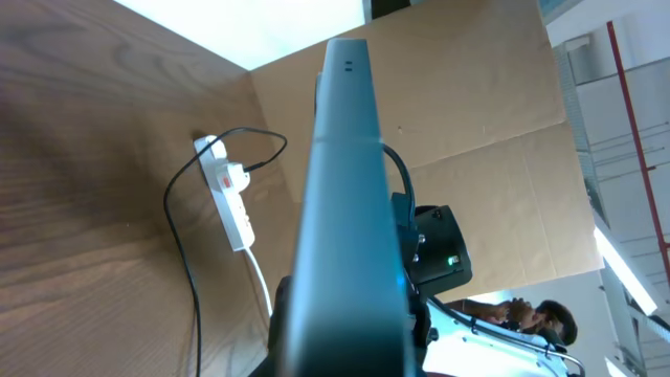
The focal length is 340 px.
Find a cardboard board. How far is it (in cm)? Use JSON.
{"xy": [508, 184], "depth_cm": 90.3}
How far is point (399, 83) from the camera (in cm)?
91.4
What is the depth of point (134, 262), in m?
0.381
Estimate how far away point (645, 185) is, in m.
2.981
